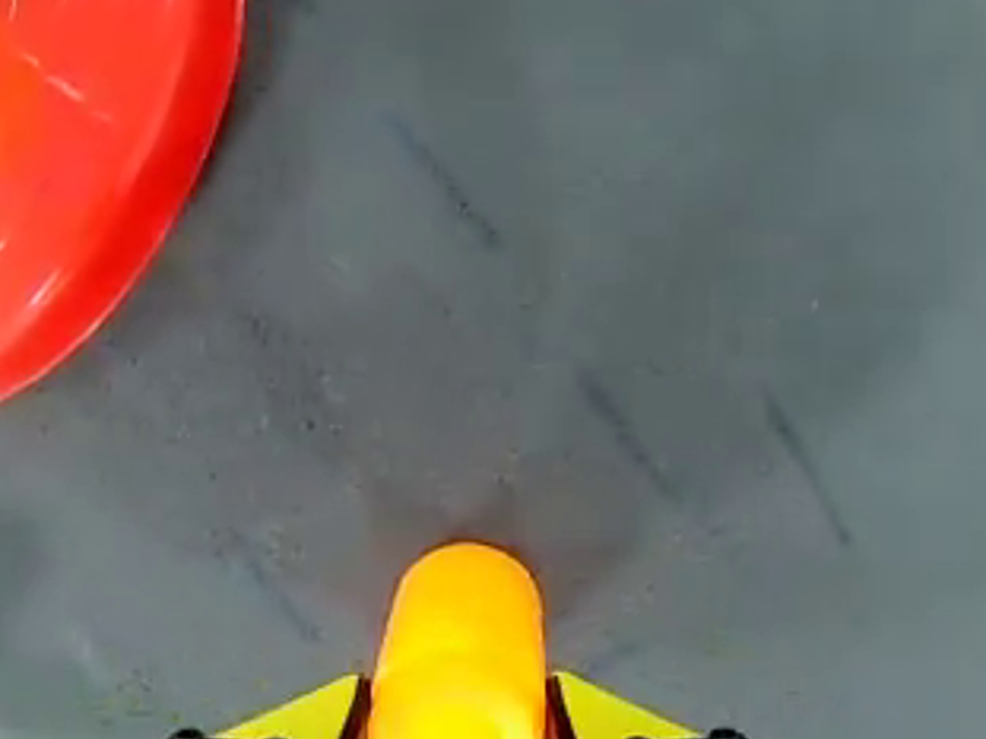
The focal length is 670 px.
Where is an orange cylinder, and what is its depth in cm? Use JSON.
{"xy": [461, 683], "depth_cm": 9.1}
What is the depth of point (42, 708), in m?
0.14
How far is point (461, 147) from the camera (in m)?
0.13
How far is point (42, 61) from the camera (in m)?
0.10
